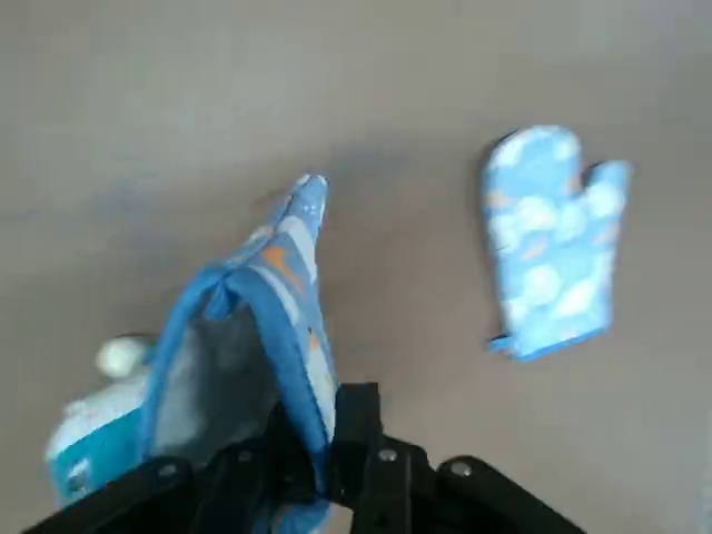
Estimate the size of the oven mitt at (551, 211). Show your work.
Real span ~ 25.8 cm
Edges: (534, 357), (562, 128)
Apparent span = sqrt((562 - 534)**2 + (357 - 128)**2) = 231 px
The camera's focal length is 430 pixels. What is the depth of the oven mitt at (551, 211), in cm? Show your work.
Distance from the camera = focal length * real span / apparent span = 430 * 25.8 / 231 = 48.0 cm
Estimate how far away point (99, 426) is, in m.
0.268
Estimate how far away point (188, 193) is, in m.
0.381
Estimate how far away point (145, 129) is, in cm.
35.8
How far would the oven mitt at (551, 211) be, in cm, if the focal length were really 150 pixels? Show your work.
Distance from the camera = focal length * real span / apparent span = 150 * 25.8 / 231 = 16.8 cm
